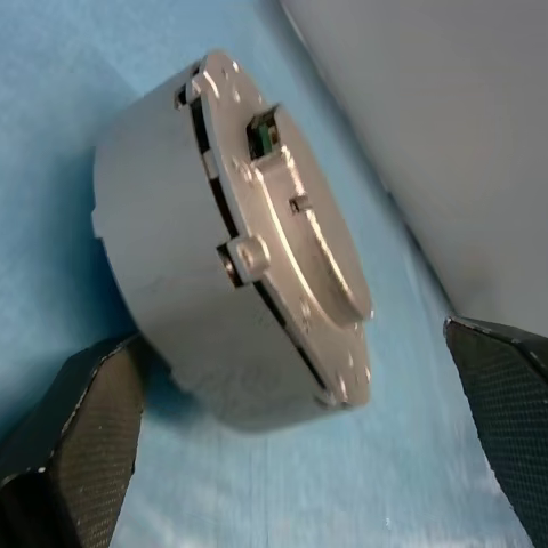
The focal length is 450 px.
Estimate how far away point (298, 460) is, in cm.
14.6
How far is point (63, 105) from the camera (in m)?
0.105
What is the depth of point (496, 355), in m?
0.083
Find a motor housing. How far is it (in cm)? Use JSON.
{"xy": [186, 285], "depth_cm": 8.7}
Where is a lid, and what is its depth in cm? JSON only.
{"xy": [291, 252], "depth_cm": 9.2}
